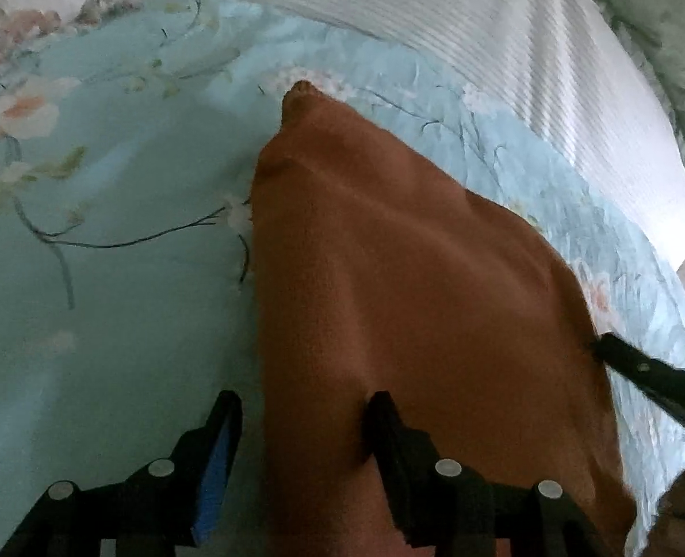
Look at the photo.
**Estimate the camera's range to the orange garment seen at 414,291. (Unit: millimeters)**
Looks like 157 mm.

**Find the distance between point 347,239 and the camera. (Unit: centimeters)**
I'd estimate 15.0 cm.

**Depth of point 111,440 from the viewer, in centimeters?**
It's roughly 10.2 cm from the lens.

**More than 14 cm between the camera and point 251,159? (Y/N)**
Y

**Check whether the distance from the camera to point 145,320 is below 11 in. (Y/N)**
Y

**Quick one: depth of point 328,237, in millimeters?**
Depth: 143 mm.

